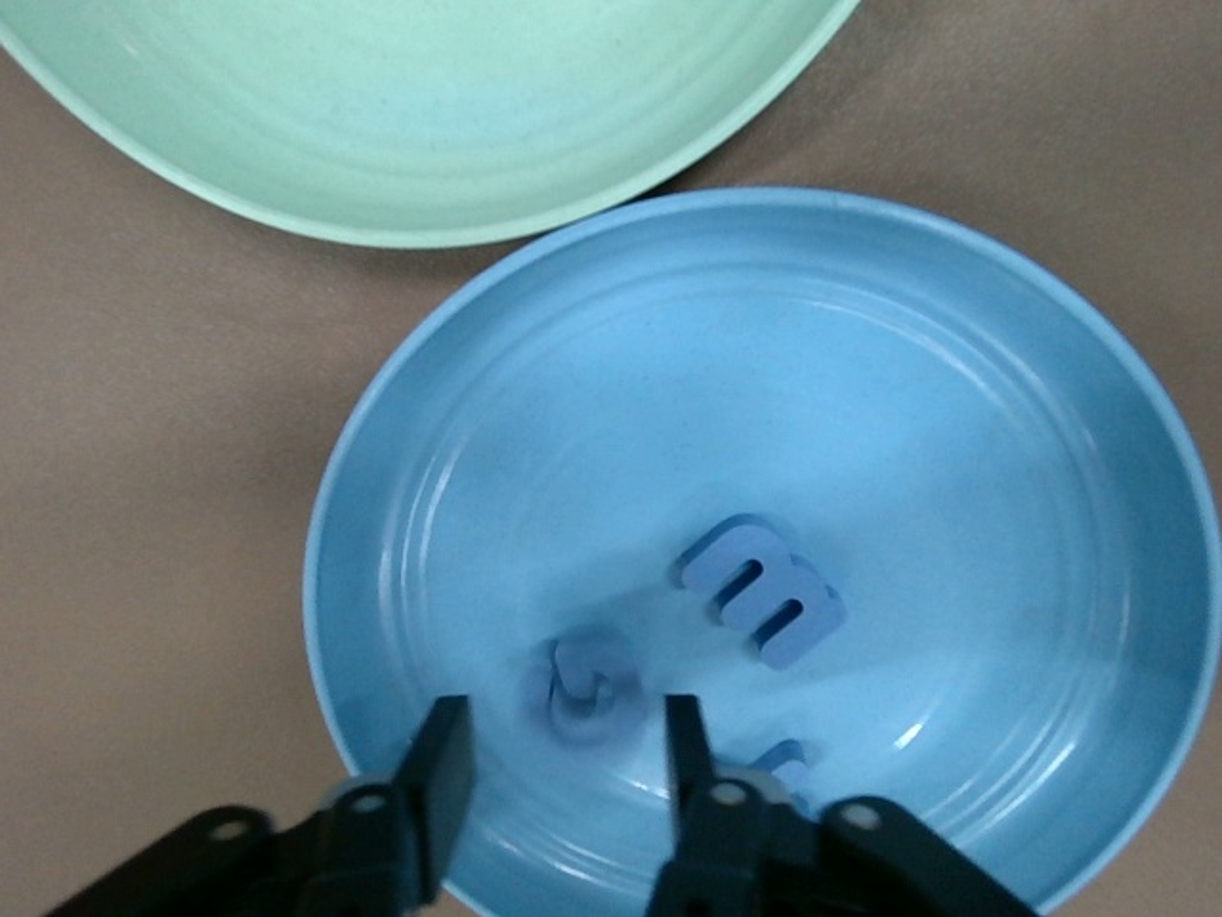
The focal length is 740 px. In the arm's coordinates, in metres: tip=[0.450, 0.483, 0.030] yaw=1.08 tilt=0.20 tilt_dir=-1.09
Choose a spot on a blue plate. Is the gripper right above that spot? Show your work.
Blue plate: at (837, 367)
Spot straight below the gripper: (584, 663)
Gap right in the picture ~ 0.059 m
Gap up in the picture ~ 0.077 m
Picture right, in the arm's axes = (cos(yaw), sin(yaw)) = (cos(1.08), sin(1.08)) = (0.471, 0.882)
Picture up, in the arm's axes = (-sin(yaw), cos(yaw)) = (-0.882, 0.471)
Move = gap right * picture right + gap up * picture up = 0.059 * (0.471, 0.882) + 0.077 * (-0.882, 0.471) = (-0.040, 0.088) m
New position = tip + move = (0.450, 0.483) + (-0.040, 0.088) = (0.410, 0.571) m
Distance to move = sqrt((-0.040)**2 + 0.088**2) = 0.097 m
Lined up (within 0.02 m)? 0.097 >= 0.02, so no
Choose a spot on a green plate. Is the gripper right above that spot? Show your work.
Green plate: at (375, 123)
Spot straight below the gripper: (584, 663)
Gap right in the picture ~ -0.042 m
Gap up in the picture ~ 0.130 m
Picture right, in the arm's axes = (cos(yaw), sin(yaw)) = (cos(1.08), sin(1.08)) = (0.471, 0.882)
Picture up, in the arm's axes = (-sin(yaw), cos(yaw)) = (-0.882, 0.471)
Move = gap right * picture right + gap up * picture up = -0.042 * (0.471, 0.882) + 0.130 * (-0.882, 0.471) = (-0.134, 0.024) m
New position = tip + move = (0.450, 0.483) + (-0.134, 0.024) = (0.316, 0.507) m
Distance to move = sqrt((-0.134)**2 + 0.024**2) = 0.136 m
Lined up (within 0.02 m)? 0.136 >= 0.02, so no
